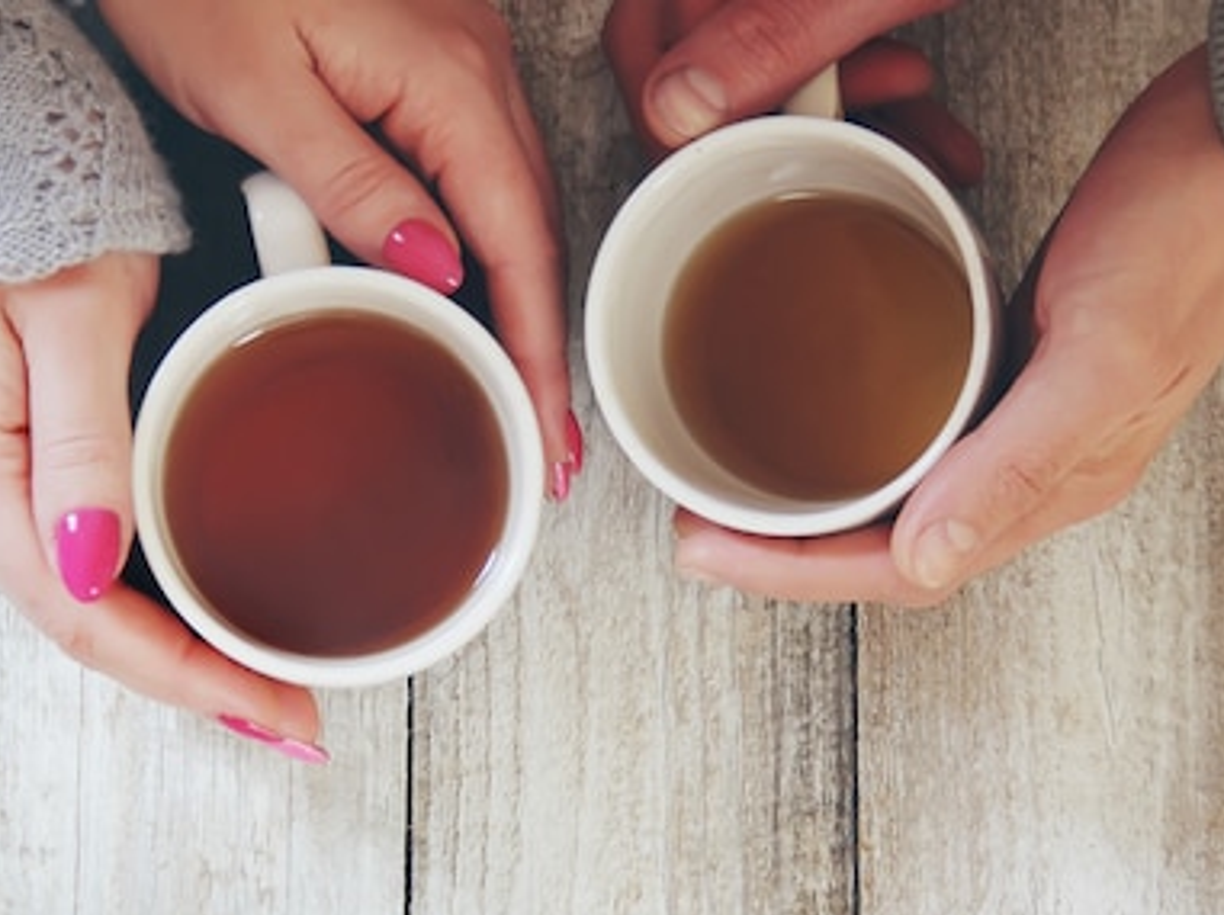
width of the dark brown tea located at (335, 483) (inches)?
2.9
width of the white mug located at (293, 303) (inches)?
3.3
